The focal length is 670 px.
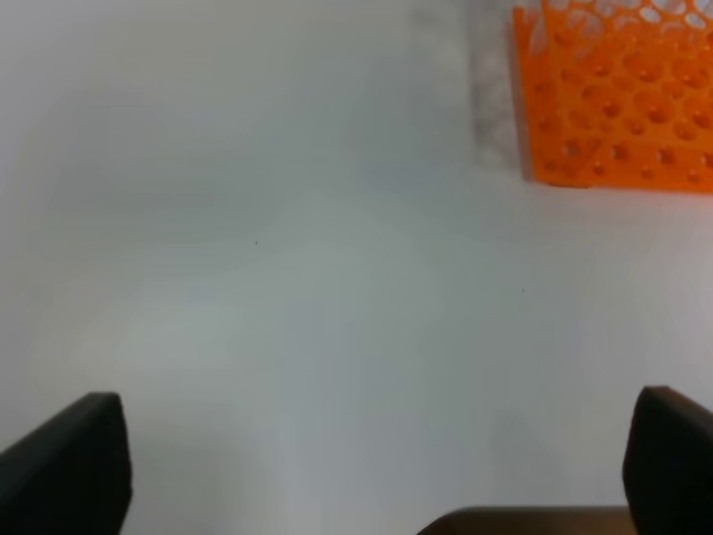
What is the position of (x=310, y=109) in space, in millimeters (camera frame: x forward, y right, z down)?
(455, -35, -108)

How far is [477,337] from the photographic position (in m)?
0.396

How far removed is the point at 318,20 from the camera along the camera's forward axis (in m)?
0.498

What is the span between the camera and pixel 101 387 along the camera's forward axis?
0.341 meters

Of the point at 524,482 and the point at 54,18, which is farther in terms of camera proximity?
the point at 54,18

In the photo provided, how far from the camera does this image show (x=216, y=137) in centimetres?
42.9

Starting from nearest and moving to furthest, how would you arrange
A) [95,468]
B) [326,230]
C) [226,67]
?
1. [95,468]
2. [326,230]
3. [226,67]

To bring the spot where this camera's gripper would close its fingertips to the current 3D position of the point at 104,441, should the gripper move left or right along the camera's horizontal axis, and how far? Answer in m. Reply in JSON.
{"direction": "left", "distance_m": 0.043}

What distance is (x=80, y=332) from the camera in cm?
35.2

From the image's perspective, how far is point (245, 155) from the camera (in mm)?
426

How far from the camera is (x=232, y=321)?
1.217ft

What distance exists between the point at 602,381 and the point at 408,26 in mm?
294

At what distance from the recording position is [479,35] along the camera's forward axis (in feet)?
1.712

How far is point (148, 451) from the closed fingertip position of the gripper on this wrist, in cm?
24.0

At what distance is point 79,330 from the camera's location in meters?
0.353

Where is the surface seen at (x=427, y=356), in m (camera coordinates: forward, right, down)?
(0.384, 0.037, 0.049)

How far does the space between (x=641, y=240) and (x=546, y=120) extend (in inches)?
3.99

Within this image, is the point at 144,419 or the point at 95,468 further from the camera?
the point at 144,419

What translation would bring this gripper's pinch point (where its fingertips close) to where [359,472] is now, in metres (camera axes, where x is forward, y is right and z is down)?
(0.221, -0.005, 0.073)

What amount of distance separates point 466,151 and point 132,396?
266 mm

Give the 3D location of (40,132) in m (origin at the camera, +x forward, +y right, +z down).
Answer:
(0.407, -0.192, -0.082)

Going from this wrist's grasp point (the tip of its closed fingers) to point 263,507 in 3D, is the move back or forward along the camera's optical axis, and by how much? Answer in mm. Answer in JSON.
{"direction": "forward", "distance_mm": 204}

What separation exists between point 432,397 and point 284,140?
189 mm

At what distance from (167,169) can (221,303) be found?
95 mm

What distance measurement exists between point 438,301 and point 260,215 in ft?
0.390

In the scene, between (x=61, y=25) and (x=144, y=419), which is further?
(x=61, y=25)

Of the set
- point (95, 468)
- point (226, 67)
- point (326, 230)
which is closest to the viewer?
point (95, 468)
